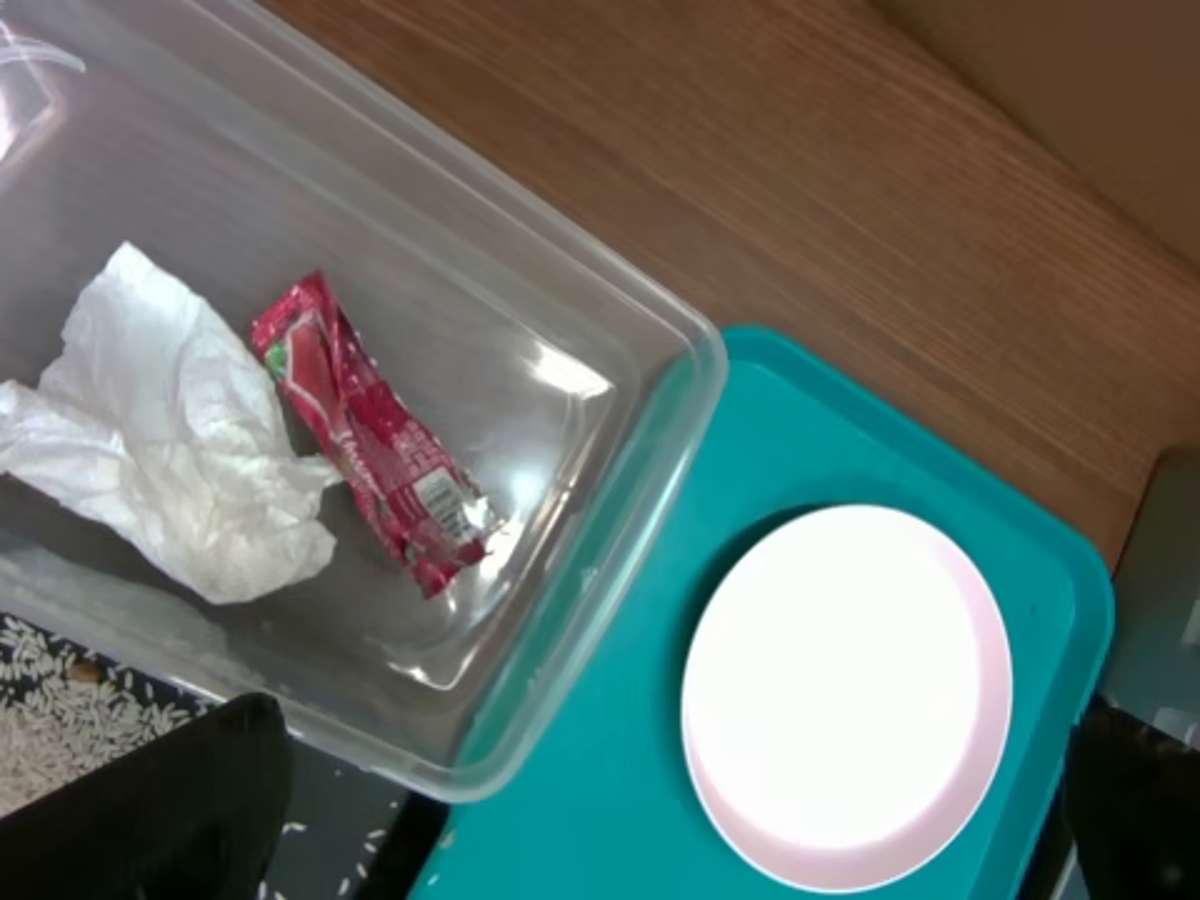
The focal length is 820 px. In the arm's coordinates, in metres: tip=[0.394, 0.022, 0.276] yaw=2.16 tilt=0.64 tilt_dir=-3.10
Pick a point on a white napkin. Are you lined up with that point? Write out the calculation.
White napkin: at (143, 436)
Spot straight below the gripper: (452, 578)
Gap right in the picture: about -0.111 m
Gap up in the picture: about 0.055 m
Picture right, in the arm's axes = (cos(yaw), sin(yaw)) = (cos(2.16), sin(2.16)) = (-0.556, 0.831)
Picture up, in the arm's axes = (-sin(yaw), cos(yaw)) = (-0.831, -0.556)
Move = gap right * picture right + gap up * picture up = -0.111 * (-0.556, 0.831) + 0.055 * (-0.831, -0.556) = (0.016, -0.123) m
New position = tip + move = (0.394, 0.022) + (0.016, -0.123) = (0.410, -0.101) m
Length of the move = sqrt(0.016^2 + (-0.123)^2) = 0.124 m
Lined up (within 0.02 m)? 0.124 >= 0.02, so no
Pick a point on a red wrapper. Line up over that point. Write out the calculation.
Red wrapper: at (421, 503)
Spot straight below the gripper: (452, 578)
Gap right in the picture: about -0.016 m
Gap up in the picture: about 0.032 m
Picture right, in the arm's axes = (cos(yaw), sin(yaw)) = (cos(2.16), sin(2.16)) = (-0.556, 0.831)
Picture up, in the arm's axes = (-sin(yaw), cos(yaw)) = (-0.831, -0.556)
Move = gap right * picture right + gap up * picture up = -0.016 * (-0.556, 0.831) + 0.032 * (-0.831, -0.556) = (-0.018, -0.031) m
New position = tip + move = (0.394, 0.022) + (-0.018, -0.031) = (0.376, -0.009) m
Length of the move = sqrt((-0.018)^2 + (-0.031)^2) = 0.036 m
Lined up to begin with (within 0.02 m)? 0.036 >= 0.02, so no
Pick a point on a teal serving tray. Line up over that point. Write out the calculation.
Teal serving tray: at (593, 833)
Spot straight below the gripper: (452, 578)
Gap right in the picture: about 0.065 m
Gap up in the picture: about -0.117 m
Picture right, in the arm's axes = (cos(yaw), sin(yaw)) = (cos(2.16), sin(2.16)) = (-0.556, 0.831)
Picture up, in the arm's axes = (-sin(yaw), cos(yaw)) = (-0.831, -0.556)
Move = gap right * picture right + gap up * picture up = 0.065 * (-0.556, 0.831) + (-0.117) * (-0.831, -0.556) = (0.061, 0.119) m
New position = tip + move = (0.394, 0.022) + (0.061, 0.119) = (0.455, 0.141) m
Length of the move = sqrt(0.061^2 + 0.119^2) = 0.134 m
Lined up to begin with (within 0.02 m)? 0.134 >= 0.02, so no
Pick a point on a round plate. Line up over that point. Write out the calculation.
Round plate: at (848, 666)
Spot straight below the gripper: (452, 578)
Gap right in the picture: about 0.197 m
Gap up in the picture: about -0.047 m
Picture right, in the arm's axes = (cos(yaw), sin(yaw)) = (cos(2.16), sin(2.16)) = (-0.556, 0.831)
Picture up, in the arm's axes = (-sin(yaw), cos(yaw)) = (-0.831, -0.556)
Move = gap right * picture right + gap up * picture up = 0.197 * (-0.556, 0.831) + (-0.047) * (-0.831, -0.556) = (-0.070, 0.190) m
New position = tip + move = (0.394, 0.022) + (-0.070, 0.190) = (0.324, 0.212) m
Length of the move = sqrt((-0.070)^2 + 0.190^2) = 0.202 m
Lined up to begin with (within 0.02 m)? 0.202 >= 0.02, so no
